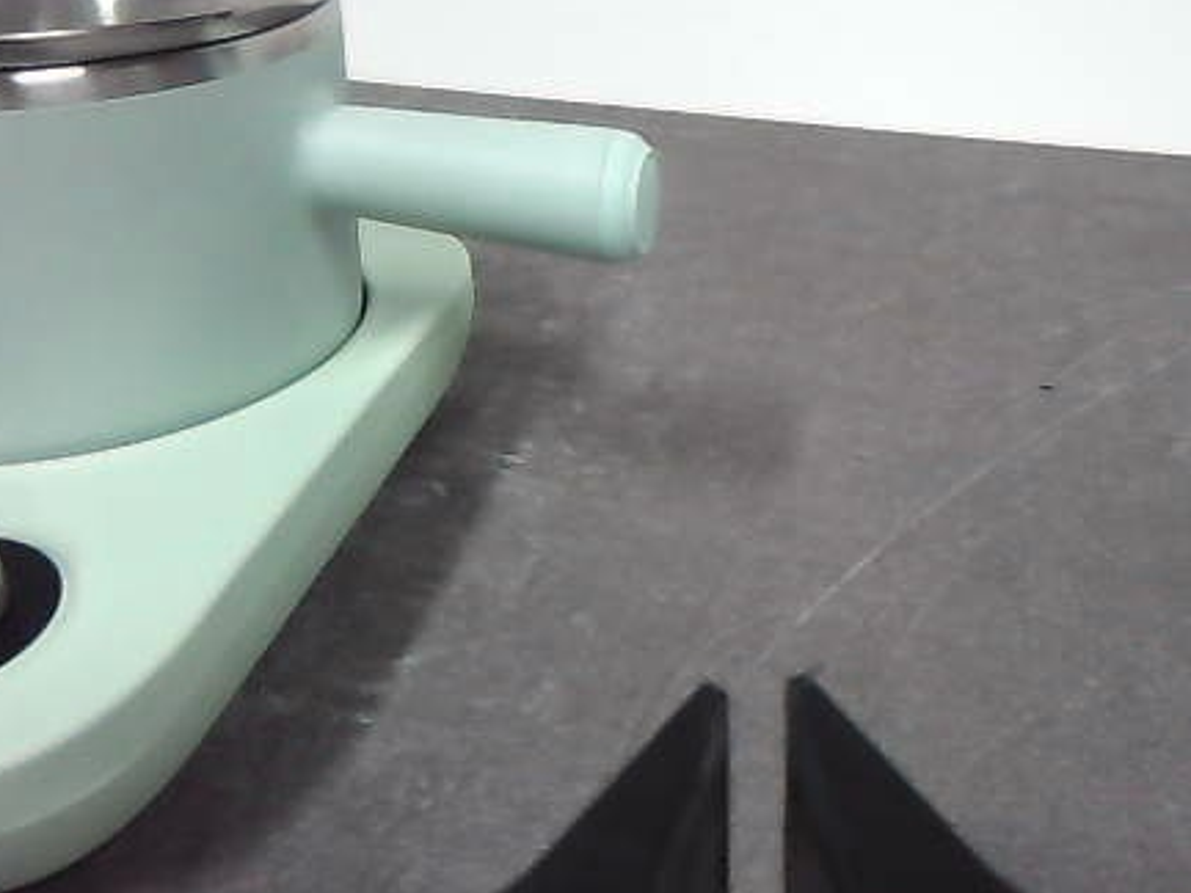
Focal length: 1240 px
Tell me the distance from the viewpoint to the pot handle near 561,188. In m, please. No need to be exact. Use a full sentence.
The z-distance from the camera to the pot handle near 561,188 is 0.29m.
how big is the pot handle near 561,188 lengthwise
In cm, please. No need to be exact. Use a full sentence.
From one end to the other, the pot handle near 561,188 is roughly 8cm.
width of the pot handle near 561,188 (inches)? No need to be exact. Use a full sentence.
Measured across, the pot handle near 561,188 comes to 1in.
